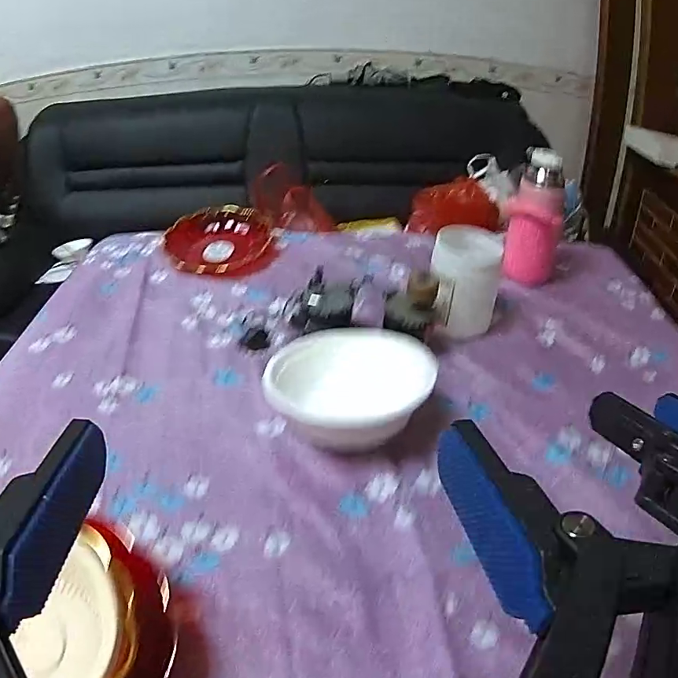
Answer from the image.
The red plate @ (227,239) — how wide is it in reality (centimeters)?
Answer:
Around 16.5 cm
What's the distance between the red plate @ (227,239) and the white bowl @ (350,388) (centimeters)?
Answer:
Around 36.4 cm
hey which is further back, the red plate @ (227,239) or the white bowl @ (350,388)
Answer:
The red plate
